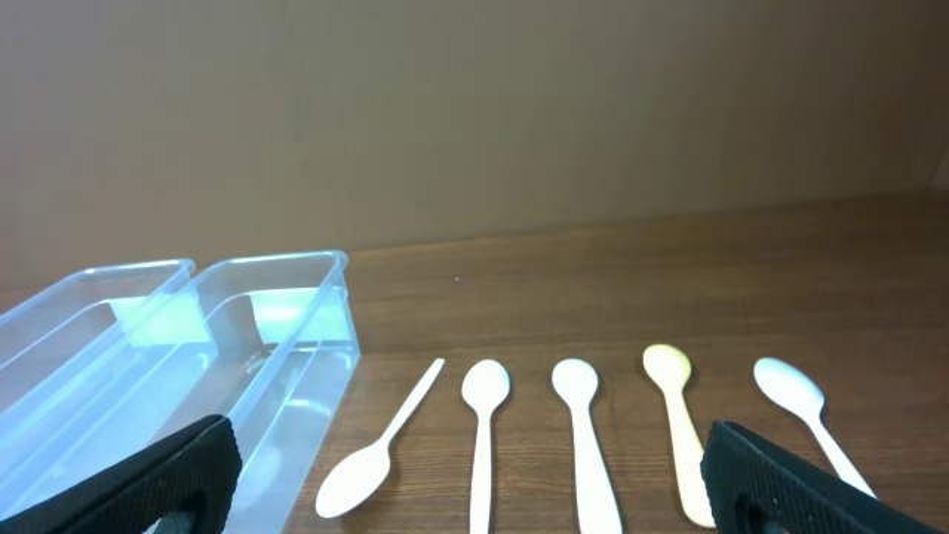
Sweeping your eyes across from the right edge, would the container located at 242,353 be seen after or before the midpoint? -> after
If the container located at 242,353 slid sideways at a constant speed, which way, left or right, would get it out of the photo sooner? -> left
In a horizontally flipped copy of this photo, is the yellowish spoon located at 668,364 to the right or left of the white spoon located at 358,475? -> left
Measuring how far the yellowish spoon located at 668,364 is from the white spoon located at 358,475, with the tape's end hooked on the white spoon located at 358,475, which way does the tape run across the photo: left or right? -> right
